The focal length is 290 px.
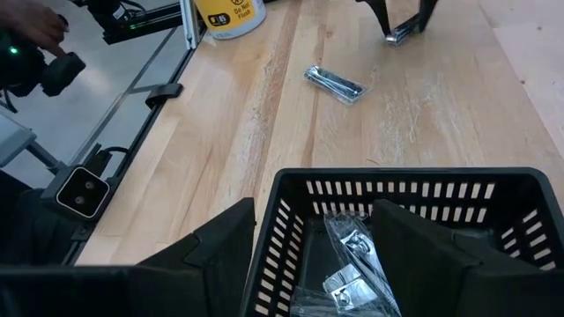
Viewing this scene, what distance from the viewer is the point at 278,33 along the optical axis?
0.429m

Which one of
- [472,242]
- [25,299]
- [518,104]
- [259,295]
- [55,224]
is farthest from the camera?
[55,224]

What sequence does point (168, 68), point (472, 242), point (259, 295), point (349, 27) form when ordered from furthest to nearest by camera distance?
point (168, 68) > point (349, 27) > point (259, 295) > point (472, 242)

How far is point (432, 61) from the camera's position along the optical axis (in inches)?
11.72

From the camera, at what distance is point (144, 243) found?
0.264 m

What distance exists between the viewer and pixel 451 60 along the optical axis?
0.951ft

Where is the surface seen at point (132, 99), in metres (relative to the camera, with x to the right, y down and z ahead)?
(-1.116, -0.450, 2.087)

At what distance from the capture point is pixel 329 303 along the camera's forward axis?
0.607 ft

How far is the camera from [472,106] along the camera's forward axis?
0.248m

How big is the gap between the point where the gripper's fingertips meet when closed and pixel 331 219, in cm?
11.2

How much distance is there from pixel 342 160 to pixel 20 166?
2.070m

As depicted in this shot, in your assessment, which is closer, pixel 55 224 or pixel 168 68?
pixel 55 224

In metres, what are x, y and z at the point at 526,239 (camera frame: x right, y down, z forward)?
(0.129, 0.043, 0.149)

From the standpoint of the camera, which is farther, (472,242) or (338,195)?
(338,195)

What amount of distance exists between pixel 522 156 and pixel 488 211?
0.237ft

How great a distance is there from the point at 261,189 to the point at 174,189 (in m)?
0.098

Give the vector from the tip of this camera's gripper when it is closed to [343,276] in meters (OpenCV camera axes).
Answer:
(0.029, 0.060, 0.082)

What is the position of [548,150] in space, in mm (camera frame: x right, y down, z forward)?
(194, -7, 206)

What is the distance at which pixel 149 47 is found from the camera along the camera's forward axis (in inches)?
101.99

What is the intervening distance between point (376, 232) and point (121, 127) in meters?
2.131

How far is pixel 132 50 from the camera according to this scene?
2646 mm

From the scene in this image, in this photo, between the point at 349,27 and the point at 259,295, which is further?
the point at 349,27

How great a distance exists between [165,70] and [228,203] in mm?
2267

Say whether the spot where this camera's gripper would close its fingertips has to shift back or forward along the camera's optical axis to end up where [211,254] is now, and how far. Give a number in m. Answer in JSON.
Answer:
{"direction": "back", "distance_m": 0.046}

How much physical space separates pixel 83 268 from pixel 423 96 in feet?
0.970

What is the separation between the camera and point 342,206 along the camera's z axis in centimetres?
21.1

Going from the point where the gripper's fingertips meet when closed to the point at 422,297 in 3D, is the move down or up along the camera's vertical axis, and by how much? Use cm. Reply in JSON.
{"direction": "down", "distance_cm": 1.7}
